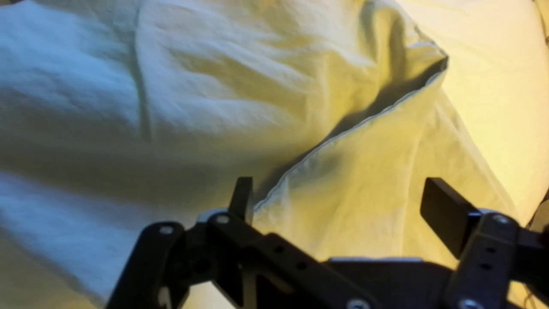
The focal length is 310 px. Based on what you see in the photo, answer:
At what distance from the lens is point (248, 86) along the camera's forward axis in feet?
0.576

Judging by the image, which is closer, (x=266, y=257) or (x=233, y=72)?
(x=266, y=257)

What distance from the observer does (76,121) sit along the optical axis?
144 millimetres

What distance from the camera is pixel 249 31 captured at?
0.581 ft

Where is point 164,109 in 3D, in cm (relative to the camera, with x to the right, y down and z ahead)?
(-5.7, -2.4, 15.9)

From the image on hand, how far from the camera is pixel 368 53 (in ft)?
0.629

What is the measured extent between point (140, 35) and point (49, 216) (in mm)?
96

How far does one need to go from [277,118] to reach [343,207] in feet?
0.240

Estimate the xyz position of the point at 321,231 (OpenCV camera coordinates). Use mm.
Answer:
(28, 48, 198)

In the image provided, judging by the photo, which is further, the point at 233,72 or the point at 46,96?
the point at 233,72

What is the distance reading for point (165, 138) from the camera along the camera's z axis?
16.0 cm

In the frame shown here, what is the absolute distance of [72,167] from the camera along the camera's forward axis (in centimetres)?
14.4

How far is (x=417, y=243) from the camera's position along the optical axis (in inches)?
9.14

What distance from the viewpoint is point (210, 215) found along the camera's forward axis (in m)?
0.118

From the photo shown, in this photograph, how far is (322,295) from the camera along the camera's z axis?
2.82 inches

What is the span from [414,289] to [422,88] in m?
0.143

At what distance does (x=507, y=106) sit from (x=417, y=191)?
0.151m

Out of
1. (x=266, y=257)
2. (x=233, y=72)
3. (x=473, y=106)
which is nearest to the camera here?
(x=266, y=257)

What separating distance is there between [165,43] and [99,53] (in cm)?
3.1

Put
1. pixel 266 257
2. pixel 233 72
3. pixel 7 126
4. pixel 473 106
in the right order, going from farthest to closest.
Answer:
pixel 473 106
pixel 233 72
pixel 7 126
pixel 266 257

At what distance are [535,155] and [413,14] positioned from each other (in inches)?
8.67

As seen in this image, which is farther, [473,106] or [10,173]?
[473,106]

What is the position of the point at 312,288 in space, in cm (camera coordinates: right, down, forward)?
(0.8, 3.1, 7.4)
